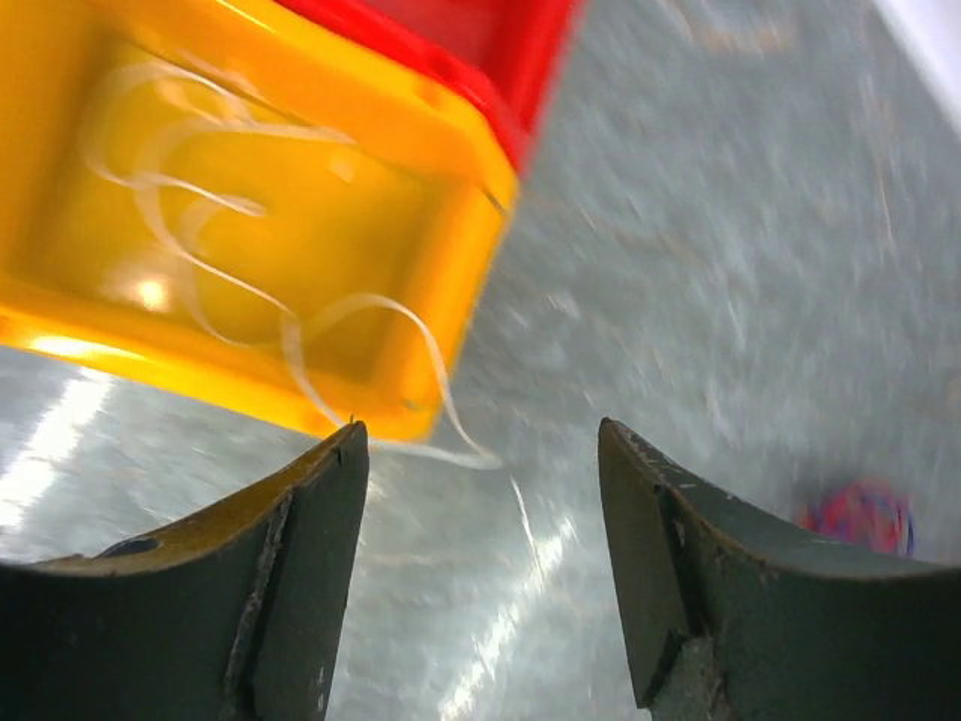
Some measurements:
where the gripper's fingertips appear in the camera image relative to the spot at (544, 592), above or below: above
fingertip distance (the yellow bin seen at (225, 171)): 16.8 centimetres
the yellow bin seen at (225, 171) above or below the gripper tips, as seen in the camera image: above
